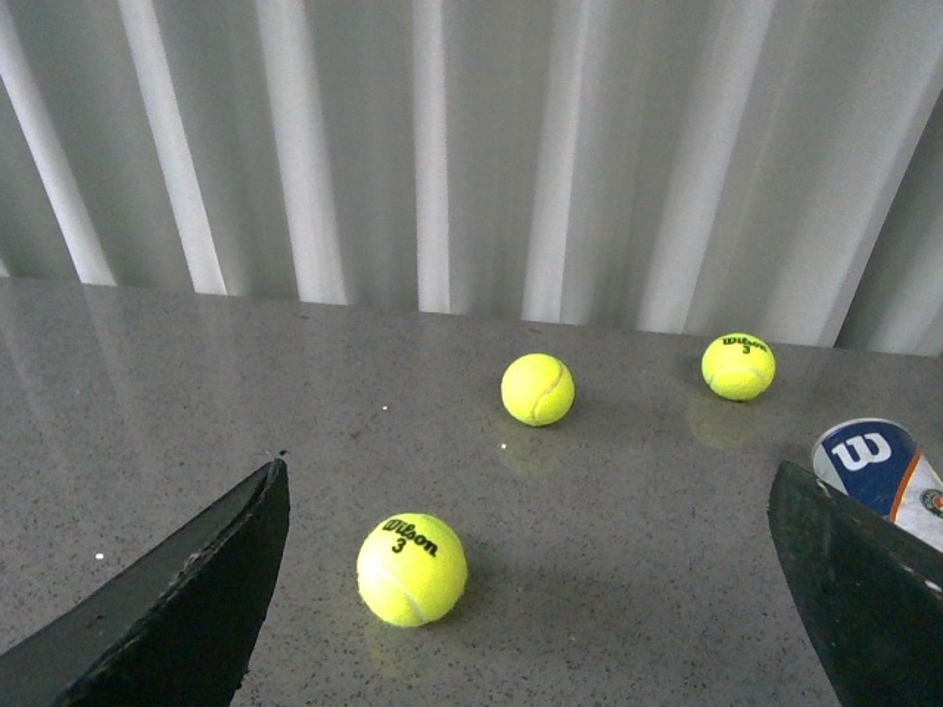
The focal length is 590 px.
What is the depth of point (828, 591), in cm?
8.5
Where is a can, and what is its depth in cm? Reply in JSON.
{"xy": [870, 457], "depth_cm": 37.7}
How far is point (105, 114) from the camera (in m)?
0.676
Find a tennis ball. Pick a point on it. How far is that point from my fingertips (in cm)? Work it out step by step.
Where the fingertips would meet: at (522, 486), depth ≈ 10.2 cm
Tennis ball: at (410, 560), depth ≈ 34.9 cm
Forward = object depth - fingertip depth = 34.9 - 10.2 = 24.7 cm
Right of the fingertips ≈ -4.5 cm
Down from the fingertips ≈ 9.6 cm
Total distance = √(forward² + right² + down²) = √(24.7² + (-4.5)² + 9.6²) = 26.9 cm
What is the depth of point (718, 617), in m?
0.386
